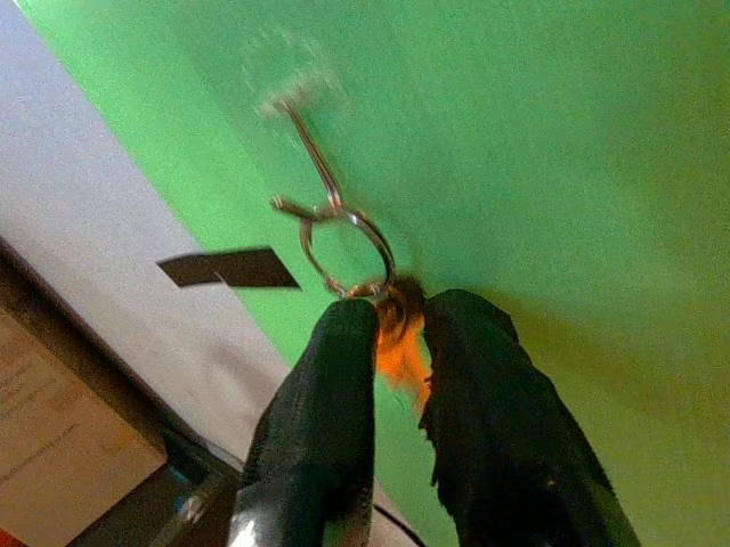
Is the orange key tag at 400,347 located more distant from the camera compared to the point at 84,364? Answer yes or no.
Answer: no
